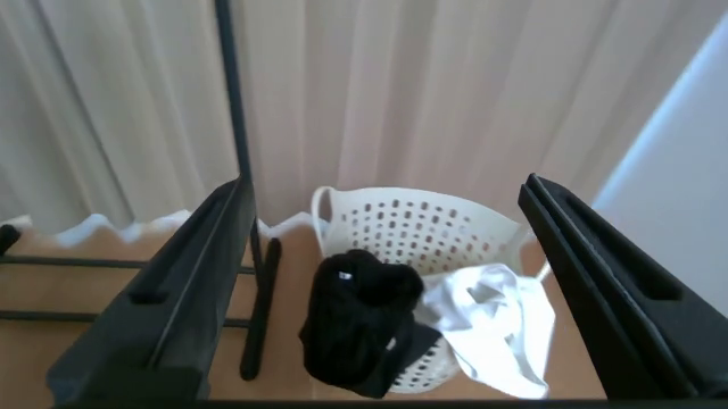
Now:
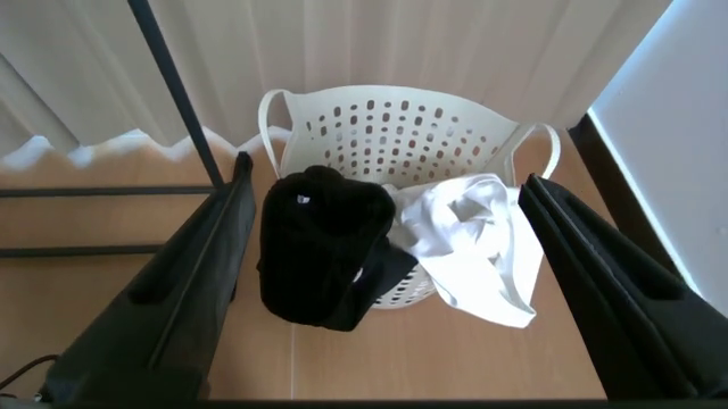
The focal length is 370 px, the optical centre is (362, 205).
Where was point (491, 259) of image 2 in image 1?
[506, 339]
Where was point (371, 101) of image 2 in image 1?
[396, 200]
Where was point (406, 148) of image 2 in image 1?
[423, 242]
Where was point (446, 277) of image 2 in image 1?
[467, 351]
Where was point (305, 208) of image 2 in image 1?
[346, 283]
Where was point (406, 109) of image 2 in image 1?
[425, 209]
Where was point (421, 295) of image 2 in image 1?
[439, 379]
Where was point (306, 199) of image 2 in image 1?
[348, 275]
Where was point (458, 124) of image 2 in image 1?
[470, 223]
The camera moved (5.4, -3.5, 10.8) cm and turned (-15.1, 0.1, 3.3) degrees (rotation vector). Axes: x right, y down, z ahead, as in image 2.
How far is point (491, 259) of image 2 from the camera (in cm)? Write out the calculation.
Same point in image 1: (506, 339)
Lens distortion: small
Corrected for the turn = (506, 339) rotated by (15.1, -0.1, -3.3) degrees = (502, 228)
Parallax in y = 228 − 259 = -31 px
Pixels from centre = 228 − 205 = 23 px
Depth = (focal length × move down − pixels from centre × move ahead) / parallax = (370 × (-3.5) − 23 × 10.8) / (-31) = (-1295 − 248.4) / (-31) = -1543.4 / (-31) = 49.8 cm
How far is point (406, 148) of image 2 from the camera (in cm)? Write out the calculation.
Same point in image 1: (423, 242)
Lens distortion: small
Corrected for the turn = (423, 242) rotated by (15.1, -0.1, -3.3) degrees = (422, 140)
Parallax in x = 422 − 406 = 16 px
Pixels from centre = 422 − 362 = 60 px
Depth = (focal length × move right − pixels from centre × move ahead) / parallax = (370 × 5.4 − 60 × 10.8) / 16 = (1998 − 648) / 16 = 1350 / 16 = 84.4 cm
